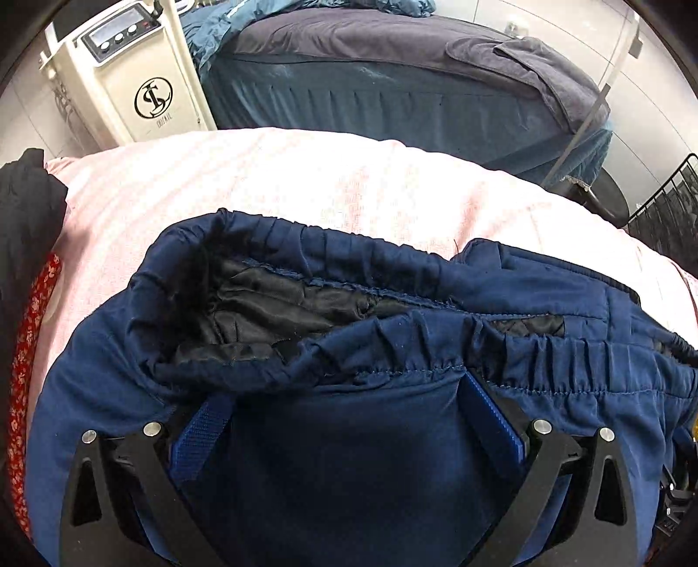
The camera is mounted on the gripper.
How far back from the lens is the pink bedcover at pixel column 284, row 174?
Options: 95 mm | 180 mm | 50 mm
180 mm
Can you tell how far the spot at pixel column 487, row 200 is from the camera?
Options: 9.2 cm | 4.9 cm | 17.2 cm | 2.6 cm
17.2 cm
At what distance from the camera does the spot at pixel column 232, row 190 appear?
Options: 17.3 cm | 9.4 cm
17.3 cm
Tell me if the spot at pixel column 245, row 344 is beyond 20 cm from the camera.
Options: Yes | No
No
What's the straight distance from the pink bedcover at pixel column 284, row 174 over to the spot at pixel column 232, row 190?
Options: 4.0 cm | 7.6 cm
4.0 cm
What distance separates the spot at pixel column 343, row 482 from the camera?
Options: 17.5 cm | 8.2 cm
8.2 cm
